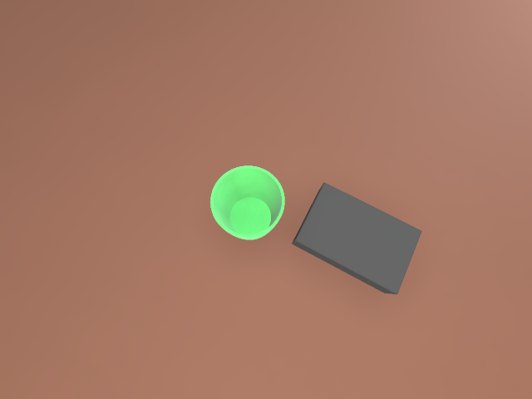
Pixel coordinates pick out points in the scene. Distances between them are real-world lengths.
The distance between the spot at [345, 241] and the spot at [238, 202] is 10.9 cm.
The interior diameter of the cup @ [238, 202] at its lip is 5.4 cm.
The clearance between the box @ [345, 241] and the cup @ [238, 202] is 2.2 cm.
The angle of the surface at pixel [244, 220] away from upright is 90°.
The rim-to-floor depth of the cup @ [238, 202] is 6.3 cm.
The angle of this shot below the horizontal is 74°.
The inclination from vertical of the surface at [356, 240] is 90°.
